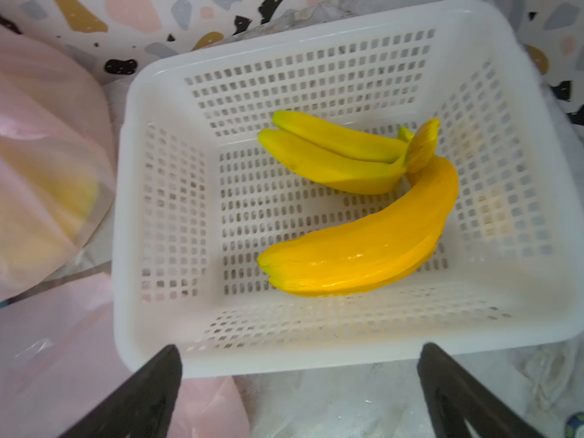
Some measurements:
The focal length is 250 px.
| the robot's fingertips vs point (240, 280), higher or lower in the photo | lower |
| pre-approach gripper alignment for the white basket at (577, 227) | right by 189 mm, up by 7 mm |
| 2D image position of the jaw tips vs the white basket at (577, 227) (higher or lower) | lower |
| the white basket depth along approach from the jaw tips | 87 mm |
